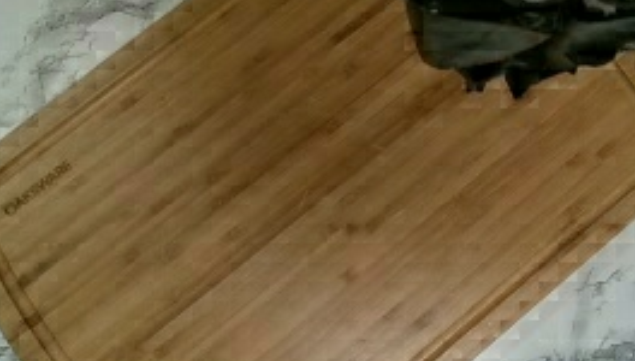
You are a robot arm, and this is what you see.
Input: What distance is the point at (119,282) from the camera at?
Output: approximately 0.464 m
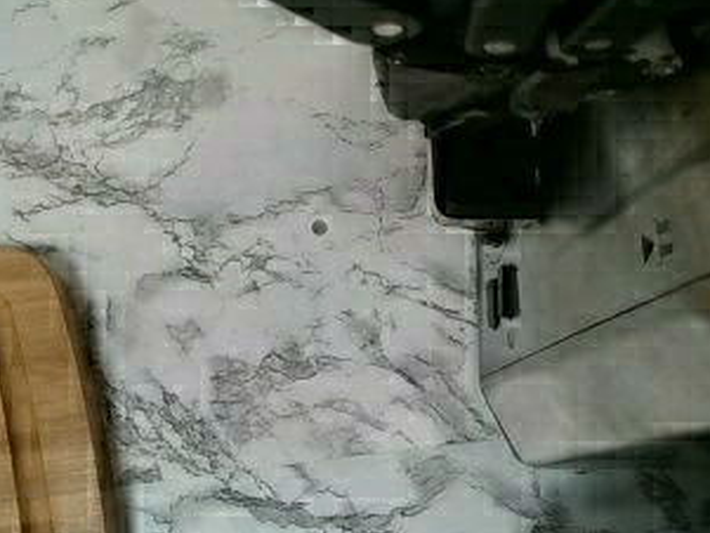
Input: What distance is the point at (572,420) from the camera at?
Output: approximately 0.187 m
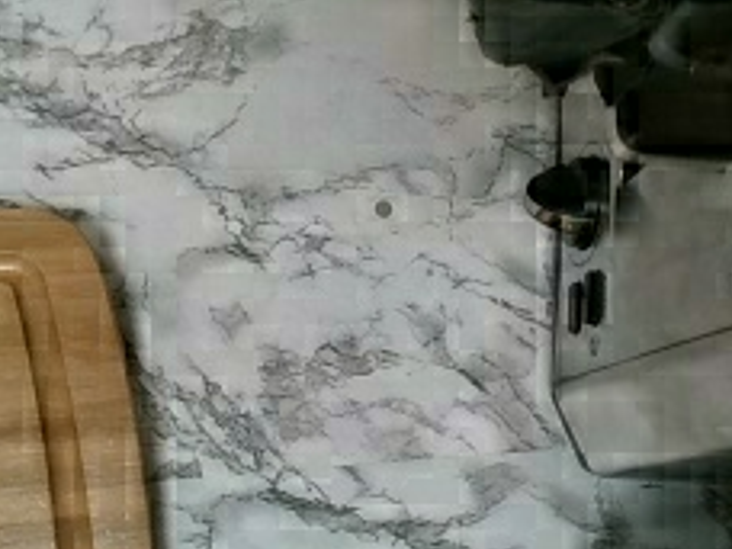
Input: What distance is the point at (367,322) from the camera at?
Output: approximately 0.334 m
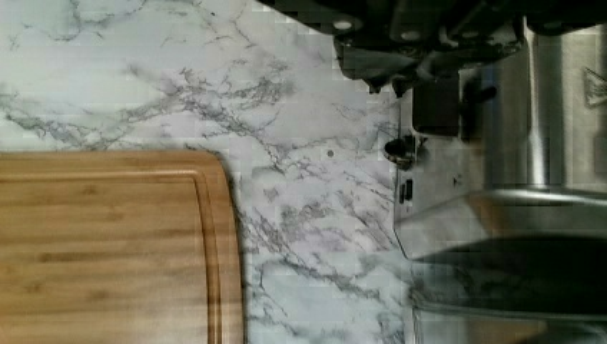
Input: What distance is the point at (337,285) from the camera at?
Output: approximately 0.370 m
